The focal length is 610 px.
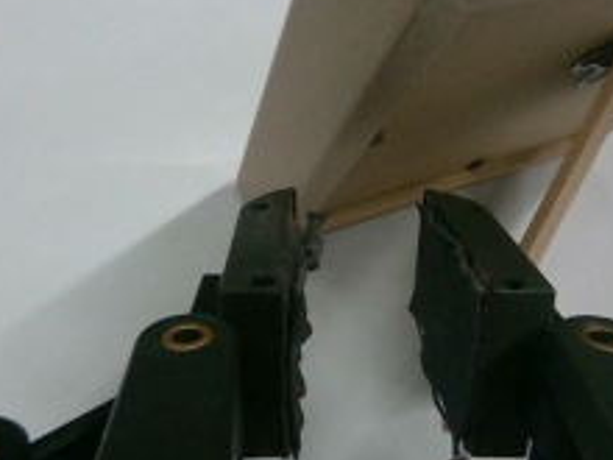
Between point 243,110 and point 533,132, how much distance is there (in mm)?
97

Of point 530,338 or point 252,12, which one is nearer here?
point 530,338

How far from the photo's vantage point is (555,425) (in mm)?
69

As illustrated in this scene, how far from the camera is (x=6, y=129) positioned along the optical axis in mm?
200

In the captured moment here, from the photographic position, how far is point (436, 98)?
9.9cm

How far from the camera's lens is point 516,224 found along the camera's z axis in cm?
18.9

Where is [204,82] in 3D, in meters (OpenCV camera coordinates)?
(-0.037, -0.054, 0.221)

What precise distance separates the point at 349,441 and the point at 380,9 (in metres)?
0.107

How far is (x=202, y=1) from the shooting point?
0.253m

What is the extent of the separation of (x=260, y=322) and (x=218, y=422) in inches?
0.67

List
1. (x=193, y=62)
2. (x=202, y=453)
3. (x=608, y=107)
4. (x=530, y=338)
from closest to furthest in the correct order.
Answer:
(x=202, y=453), (x=530, y=338), (x=608, y=107), (x=193, y=62)

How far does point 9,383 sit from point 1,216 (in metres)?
0.055

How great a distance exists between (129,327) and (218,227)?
4.0cm

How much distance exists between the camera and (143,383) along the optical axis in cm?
6.3

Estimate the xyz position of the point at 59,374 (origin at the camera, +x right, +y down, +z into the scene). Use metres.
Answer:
(-0.061, 0.036, 0.150)

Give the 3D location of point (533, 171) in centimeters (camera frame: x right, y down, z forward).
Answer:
(7.6, -2.0, 20.2)

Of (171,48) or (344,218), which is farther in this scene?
(171,48)

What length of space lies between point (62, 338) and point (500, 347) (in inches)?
4.71

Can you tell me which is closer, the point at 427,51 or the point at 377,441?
the point at 427,51

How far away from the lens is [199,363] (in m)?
0.066

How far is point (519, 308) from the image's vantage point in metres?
0.074

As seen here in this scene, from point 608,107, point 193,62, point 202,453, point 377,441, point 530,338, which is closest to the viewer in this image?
point 202,453

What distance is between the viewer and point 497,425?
0.259ft
